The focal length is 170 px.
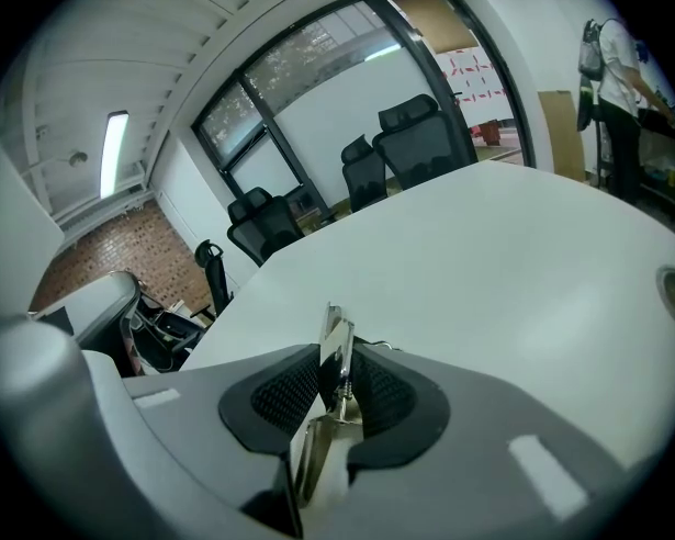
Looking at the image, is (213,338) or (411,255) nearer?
(411,255)

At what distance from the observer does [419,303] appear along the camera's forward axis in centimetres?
16.2

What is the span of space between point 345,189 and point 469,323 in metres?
1.765

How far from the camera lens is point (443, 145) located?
2.280ft

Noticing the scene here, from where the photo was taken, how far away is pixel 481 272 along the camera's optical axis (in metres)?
0.142

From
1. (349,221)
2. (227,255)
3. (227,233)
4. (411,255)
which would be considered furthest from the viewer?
(227,255)

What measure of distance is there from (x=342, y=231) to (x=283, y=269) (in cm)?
18.9

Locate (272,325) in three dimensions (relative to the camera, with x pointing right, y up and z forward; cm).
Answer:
(-10.9, -9.4, 26.0)

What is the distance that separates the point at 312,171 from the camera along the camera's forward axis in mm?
1567

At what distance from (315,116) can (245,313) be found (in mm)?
1812

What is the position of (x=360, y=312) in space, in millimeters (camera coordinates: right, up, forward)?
(28, -51, 194)

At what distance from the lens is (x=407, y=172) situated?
837mm

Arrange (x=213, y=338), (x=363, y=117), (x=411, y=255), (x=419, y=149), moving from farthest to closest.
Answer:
(x=363, y=117) > (x=419, y=149) > (x=213, y=338) > (x=411, y=255)

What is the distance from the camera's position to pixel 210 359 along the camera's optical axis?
257mm

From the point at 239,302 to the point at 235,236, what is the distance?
840 millimetres

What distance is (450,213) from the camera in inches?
9.37

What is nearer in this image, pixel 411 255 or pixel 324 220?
pixel 411 255

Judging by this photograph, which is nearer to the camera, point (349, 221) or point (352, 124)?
point (349, 221)

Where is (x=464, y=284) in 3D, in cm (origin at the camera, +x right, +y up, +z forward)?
(13.1, -1.6, 14.6)

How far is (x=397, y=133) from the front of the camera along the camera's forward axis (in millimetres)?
735

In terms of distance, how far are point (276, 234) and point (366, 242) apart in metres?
0.987

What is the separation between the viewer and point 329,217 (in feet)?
4.636

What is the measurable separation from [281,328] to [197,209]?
95.19 inches
